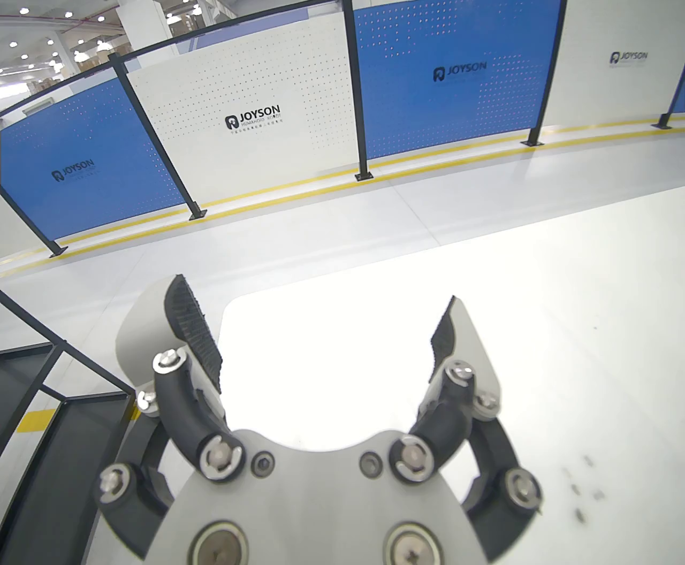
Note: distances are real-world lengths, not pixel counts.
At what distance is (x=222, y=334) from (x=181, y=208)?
7.128ft

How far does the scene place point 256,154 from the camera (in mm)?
1893

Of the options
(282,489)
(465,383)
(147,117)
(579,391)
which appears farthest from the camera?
(147,117)

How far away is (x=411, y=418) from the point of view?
247mm

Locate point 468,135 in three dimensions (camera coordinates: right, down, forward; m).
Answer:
(1.145, -1.188, 1.961)

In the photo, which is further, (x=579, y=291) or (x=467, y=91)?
(x=467, y=91)

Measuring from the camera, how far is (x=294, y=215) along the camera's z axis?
1.856 m

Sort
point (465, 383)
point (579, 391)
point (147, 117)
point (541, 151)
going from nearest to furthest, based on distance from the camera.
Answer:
point (465, 383)
point (579, 391)
point (147, 117)
point (541, 151)

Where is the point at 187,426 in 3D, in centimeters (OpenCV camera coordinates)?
(-3.8, 3.9, 6.9)

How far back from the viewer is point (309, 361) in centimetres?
31.5

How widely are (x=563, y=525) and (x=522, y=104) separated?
2.648 meters

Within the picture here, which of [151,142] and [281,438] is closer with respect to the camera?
[281,438]

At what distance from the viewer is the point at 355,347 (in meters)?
0.317

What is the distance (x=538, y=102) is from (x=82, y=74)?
3196mm

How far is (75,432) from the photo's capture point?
0.828 m

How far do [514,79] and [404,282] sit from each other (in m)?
2.354

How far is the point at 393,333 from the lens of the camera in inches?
12.60

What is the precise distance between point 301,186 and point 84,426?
1925 mm

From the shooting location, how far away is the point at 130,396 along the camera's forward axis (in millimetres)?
899

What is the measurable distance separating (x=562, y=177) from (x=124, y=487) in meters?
2.442

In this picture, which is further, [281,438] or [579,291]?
[579,291]

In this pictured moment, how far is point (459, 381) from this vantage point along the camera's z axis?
0.083 metres

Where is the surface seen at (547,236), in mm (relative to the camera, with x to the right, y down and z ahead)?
(363, -80, 397)
